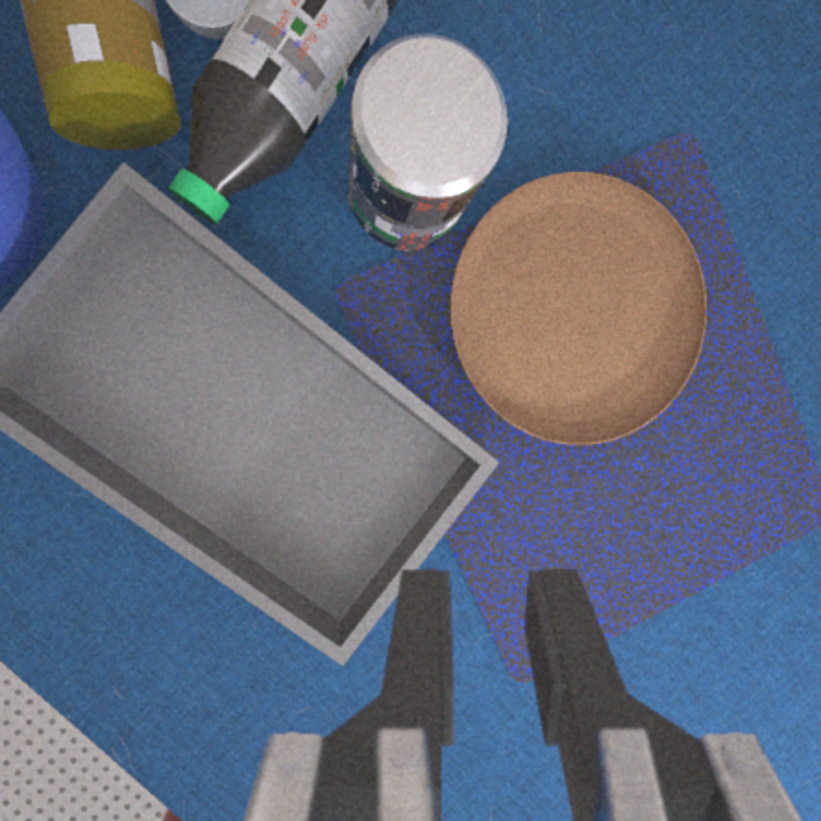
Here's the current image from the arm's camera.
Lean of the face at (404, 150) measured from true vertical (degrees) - 90°
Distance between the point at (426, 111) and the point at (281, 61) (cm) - 9.6 centimetres
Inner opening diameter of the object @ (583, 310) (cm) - 17.2 centimetres
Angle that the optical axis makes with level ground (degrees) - 83°
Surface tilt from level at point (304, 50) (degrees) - 26°
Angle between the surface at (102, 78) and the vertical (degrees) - 80°
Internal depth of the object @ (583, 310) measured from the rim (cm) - 1.5 centimetres
